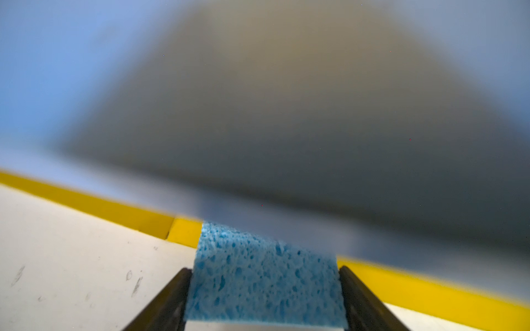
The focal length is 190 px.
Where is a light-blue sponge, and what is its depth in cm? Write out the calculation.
Position in the image: (260, 280)
Opposite edges: (193, 270), (339, 279)
Span in pixels = √((339 − 193)² + (279 − 270)²) = 146 px
Real span ≈ 6.3 cm
Distance = focal length × real span / span in pixels = 190 × 6.3 / 146 = 8.2 cm
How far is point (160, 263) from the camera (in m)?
0.14
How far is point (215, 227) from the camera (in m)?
0.08
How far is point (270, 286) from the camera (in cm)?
7.8
